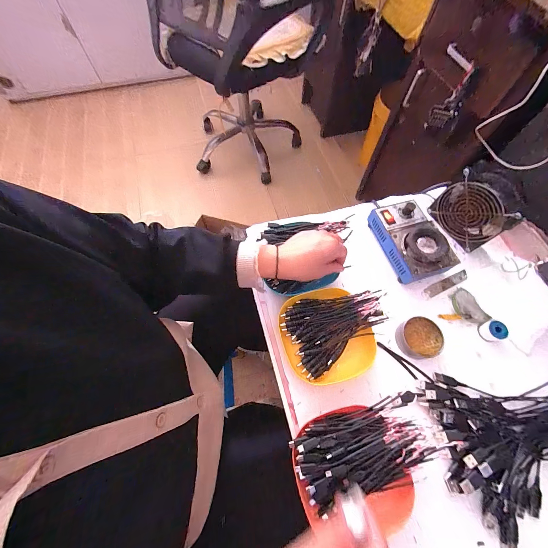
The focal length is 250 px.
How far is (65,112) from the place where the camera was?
1430mm

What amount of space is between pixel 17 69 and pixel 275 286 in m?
1.91

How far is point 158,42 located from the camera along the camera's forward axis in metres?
0.90

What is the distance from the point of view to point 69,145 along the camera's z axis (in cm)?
153.2

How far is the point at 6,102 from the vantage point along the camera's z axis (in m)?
1.39

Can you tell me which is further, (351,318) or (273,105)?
(273,105)

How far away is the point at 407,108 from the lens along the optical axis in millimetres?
794

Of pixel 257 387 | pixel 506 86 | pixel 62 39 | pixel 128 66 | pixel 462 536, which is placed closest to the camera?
pixel 462 536

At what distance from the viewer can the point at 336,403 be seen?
1.233 feet

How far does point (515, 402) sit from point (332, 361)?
0.903 feet

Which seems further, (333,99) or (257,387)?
(333,99)

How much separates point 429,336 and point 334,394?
0.582 feet

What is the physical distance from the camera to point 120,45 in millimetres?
1355

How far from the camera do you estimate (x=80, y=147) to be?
152.5 cm

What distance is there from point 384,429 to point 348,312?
6.25 inches

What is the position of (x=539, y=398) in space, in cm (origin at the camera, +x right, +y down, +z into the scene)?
(39.6, 18.6, 37.7)

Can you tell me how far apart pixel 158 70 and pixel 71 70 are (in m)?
0.45

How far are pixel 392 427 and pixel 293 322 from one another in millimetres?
185

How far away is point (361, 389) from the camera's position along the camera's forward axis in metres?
0.38

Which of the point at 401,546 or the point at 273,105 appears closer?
the point at 401,546

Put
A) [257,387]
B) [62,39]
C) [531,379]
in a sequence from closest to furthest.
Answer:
[531,379] → [257,387] → [62,39]

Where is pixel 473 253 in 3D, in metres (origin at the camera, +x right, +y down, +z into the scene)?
(0.384, -0.039, 0.484)

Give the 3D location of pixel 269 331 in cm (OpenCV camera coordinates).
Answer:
(-0.7, 9.6, 42.1)
